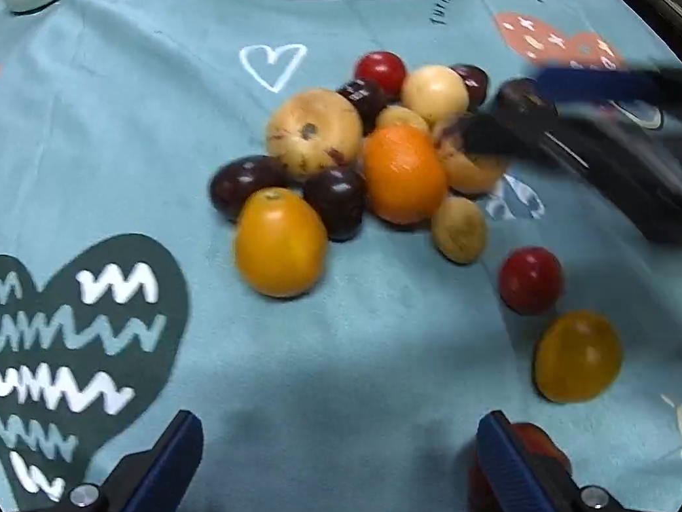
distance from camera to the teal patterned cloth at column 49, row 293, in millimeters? 156 mm.
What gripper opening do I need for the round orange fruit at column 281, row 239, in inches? 1.4 in.
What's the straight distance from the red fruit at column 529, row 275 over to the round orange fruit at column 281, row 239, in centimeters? 10.3 cm.
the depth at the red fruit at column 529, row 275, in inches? 6.2 in.
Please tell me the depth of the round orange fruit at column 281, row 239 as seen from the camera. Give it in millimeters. 144 mm.
